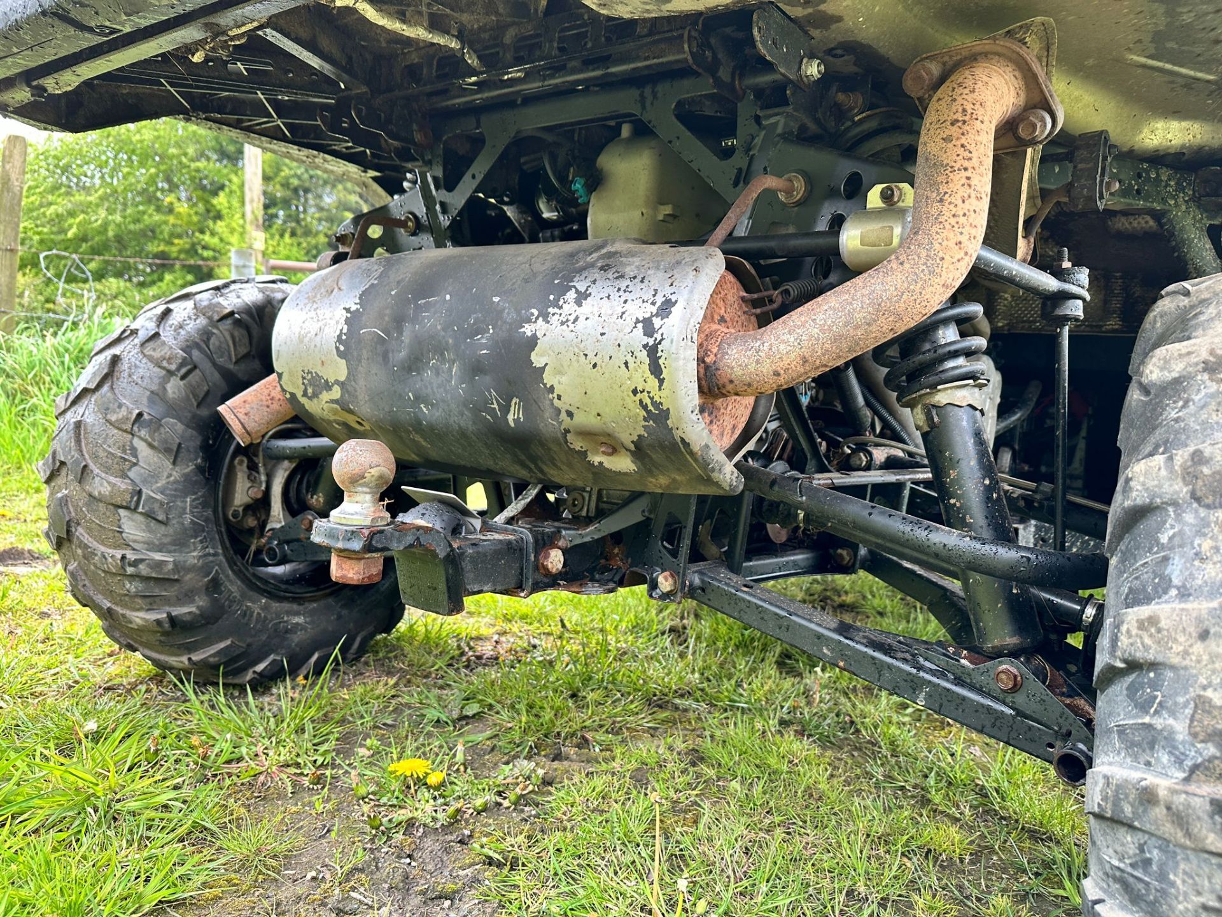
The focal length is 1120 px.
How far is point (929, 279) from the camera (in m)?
0.909
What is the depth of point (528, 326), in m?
0.994
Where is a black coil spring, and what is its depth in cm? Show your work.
Pixel: (935, 356)
Edge pixels: (886, 385), (984, 312)
Span in the image = √((984 - 886)² + (385 - 312)²) = 122 px
Physical span ≈ 11.7 cm
Distance from the camera = focal length × physical span / span in the image = 1120 × 11.7 / 122 = 107.4 cm
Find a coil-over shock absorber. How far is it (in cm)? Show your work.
Pixel: (962, 461)
Edge pixels: (925, 319), (1011, 652)
Span in the image = √((1011 - 925)² + (652 - 319)²) = 344 px
Physical span ≈ 33.0 cm
Distance from the camera = focal length × physical span / span in the image = 1120 × 33.0 / 344 = 107.4 cm
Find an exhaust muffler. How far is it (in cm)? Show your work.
Pixel: (526, 361)
Edge pixels: (273, 342), (771, 397)
Span in the image = √((771 - 273)² + (397 - 342)²) = 501 px
Physical span ≈ 45.9 cm
Distance from the camera = focal length × physical span / span in the image = 1120 × 45.9 / 501 = 102.6 cm
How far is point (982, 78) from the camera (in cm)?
94.0
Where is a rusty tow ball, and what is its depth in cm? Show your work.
Pixel: (361, 504)
Edge pixels: (354, 584), (366, 439)
Span in the image = √((366 - 354)² + (584 - 439)²) = 145 px
Physical span ≈ 14.1 cm
Distance from the camera = focal length × physical span / span in the image = 1120 × 14.1 / 145 = 108.9 cm
